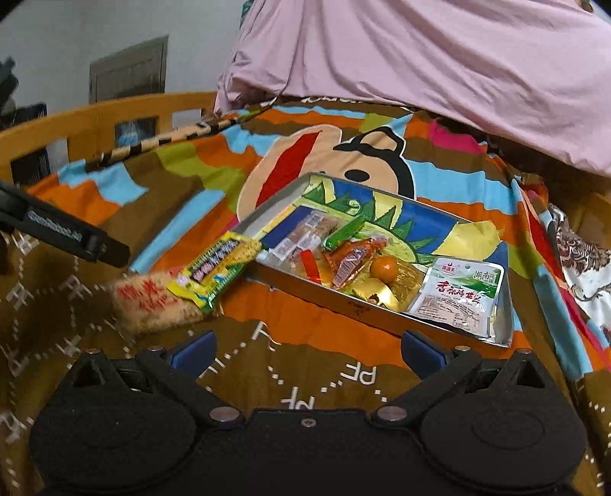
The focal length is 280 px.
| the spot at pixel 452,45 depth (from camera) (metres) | 0.50 |
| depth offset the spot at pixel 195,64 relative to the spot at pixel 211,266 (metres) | 0.77 |
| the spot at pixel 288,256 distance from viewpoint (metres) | 0.33 |
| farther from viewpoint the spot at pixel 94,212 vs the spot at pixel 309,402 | spot at pixel 94,212 |
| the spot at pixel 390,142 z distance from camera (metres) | 0.55 |
